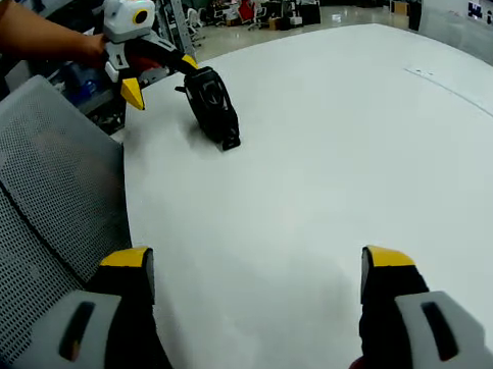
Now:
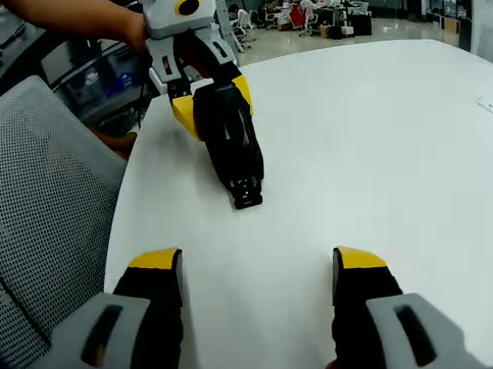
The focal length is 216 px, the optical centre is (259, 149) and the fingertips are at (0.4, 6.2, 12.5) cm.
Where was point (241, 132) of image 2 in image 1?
[222, 98]
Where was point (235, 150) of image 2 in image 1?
[219, 112]
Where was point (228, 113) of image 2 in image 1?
[213, 89]
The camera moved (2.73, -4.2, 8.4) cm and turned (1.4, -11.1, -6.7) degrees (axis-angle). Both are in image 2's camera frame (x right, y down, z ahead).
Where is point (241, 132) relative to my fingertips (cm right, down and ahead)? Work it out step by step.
Match in image 1: (222, 98)
Lens distortion: small
With the camera's turn undone = (222, 98) rotated by (-1.4, 11.1, 6.7) degrees = (270, 103)
Parallax in x = 270 - 241 = 29 px
Pixels from centre = 270 - 259 = 11 px
Depth = (focal length * move right - pixels from centre * move ahead) / parallax = (216 * 2.73 - 11 * 8.4) / 29 = (589.68 - 92.4) / 29 = 497.28 / 29 = 17.1 cm
Right of the camera = (x - centre x) * depth / focal length = (241 - 259) * 17.1 / 216 = -1.4 cm
Down from the camera = (y - centre y) * depth / focal length = (132 - 149) * 17.1 / 216 = -1.3 cm
Offset = (right, down, depth) - fingertips = (-1.4, -1.3, 17.1) - (0.4, 6.2, 12.5) = (-1.8, -7.5, 4.6) cm
Between the fingers? no
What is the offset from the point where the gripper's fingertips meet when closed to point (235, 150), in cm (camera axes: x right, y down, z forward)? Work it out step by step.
Match in image 1: (219, 112)
Lens distortion: small
With the camera's turn undone = (219, 112) rotated by (-1.4, 11.1, 6.7) degrees = (265, 116)
Parallax in y = 116 - 150 = -34 px
Pixels from centre = 116 - 149 = -33 px
Depth = (focal length * move down - pixels from centre * move ahead) / parallax = (216 * (-4.2) - (-33) * 8.4) / (-34) = (-907.2 - (-277.2)) / (-34) = -630 / (-34) = 18.5 cm
Right of the camera = (x - centre x) * depth / focal length = (235 - 259) * 18.5 / 216 = -2.1 cm
Down from the camera = (y - centre y) * depth / focal length = (150 - 149) * 18.5 / 216 = 0.1 cm
Offset = (right, down, depth) - fingertips = (-2.1, 0.1, 18.5) - (0.4, 6.2, 12.5) = (-2.5, -6.1, 6.0) cm
Between the fingers? no
